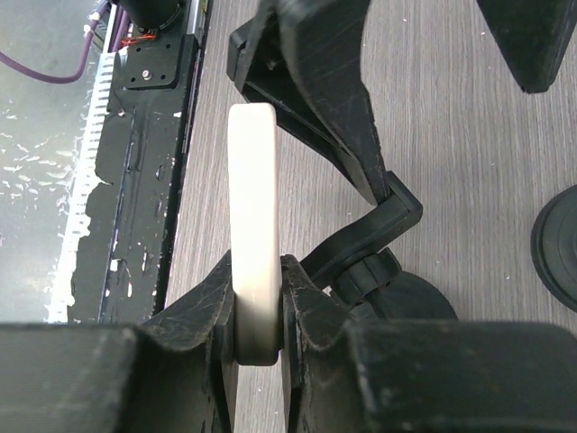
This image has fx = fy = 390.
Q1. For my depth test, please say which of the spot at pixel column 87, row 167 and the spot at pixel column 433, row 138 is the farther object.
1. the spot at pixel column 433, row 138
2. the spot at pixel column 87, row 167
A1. 2

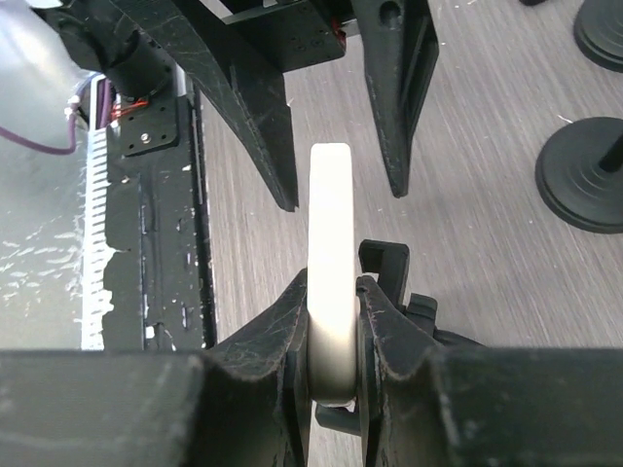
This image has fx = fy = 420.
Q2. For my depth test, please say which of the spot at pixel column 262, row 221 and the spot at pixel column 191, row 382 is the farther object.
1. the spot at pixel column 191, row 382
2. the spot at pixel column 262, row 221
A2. 2

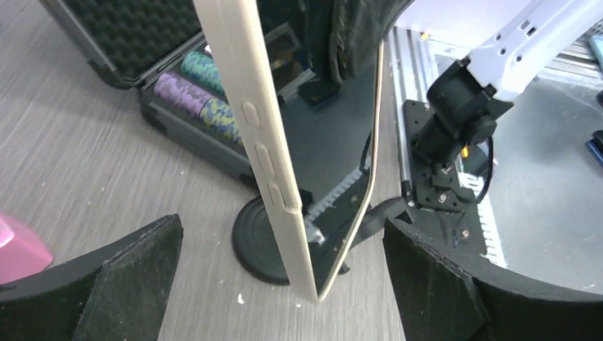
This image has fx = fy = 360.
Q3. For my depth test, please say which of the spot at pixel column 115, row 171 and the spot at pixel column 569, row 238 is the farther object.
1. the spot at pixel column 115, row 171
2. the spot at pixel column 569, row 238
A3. 2

